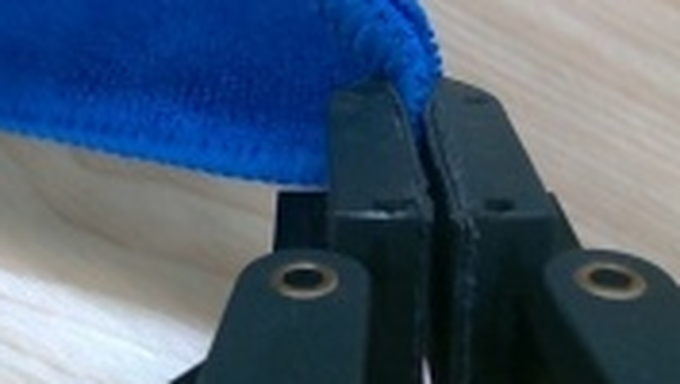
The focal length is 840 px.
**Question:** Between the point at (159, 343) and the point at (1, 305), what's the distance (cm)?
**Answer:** 3 cm

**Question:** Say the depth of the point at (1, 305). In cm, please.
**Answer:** 15 cm

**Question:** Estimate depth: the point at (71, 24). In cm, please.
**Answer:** 16 cm

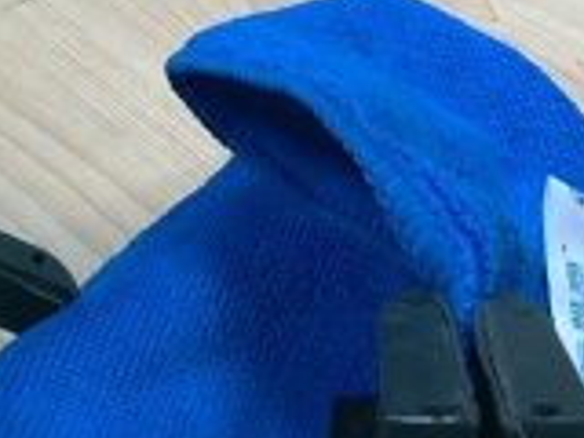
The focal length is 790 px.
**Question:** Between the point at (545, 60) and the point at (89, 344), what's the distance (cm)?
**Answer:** 19 cm

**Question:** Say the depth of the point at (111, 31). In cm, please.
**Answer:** 32 cm

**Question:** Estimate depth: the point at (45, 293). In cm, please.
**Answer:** 18 cm

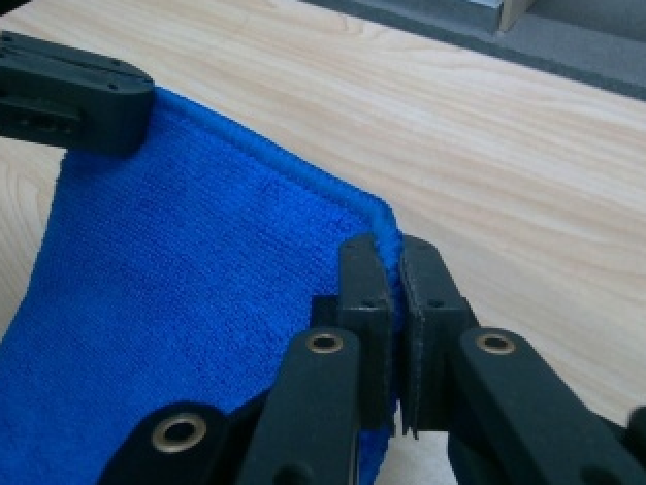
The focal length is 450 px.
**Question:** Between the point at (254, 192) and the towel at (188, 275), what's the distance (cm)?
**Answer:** 3 cm

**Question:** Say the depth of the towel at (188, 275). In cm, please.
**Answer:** 13 cm

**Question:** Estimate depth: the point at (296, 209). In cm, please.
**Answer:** 11 cm

